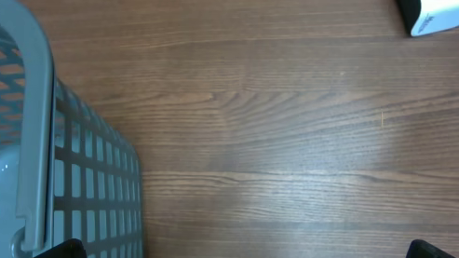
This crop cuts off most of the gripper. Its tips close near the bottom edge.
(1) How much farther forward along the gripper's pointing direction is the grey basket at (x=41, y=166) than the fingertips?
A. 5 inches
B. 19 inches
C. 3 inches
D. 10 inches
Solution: C
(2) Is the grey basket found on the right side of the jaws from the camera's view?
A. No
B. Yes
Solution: A
